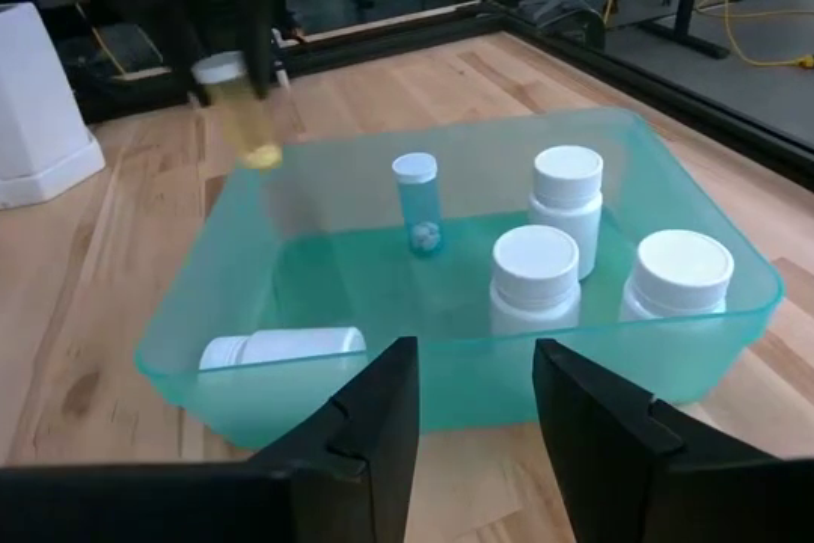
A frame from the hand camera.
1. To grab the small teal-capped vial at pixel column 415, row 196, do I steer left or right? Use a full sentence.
With the gripper as reference, the small teal-capped vial at pixel column 415, row 196 sits to the left.
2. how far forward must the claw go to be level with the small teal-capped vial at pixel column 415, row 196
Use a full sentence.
The gripper's remaining advance to be level with the small teal-capped vial at pixel column 415, row 196 is 0.189 m.
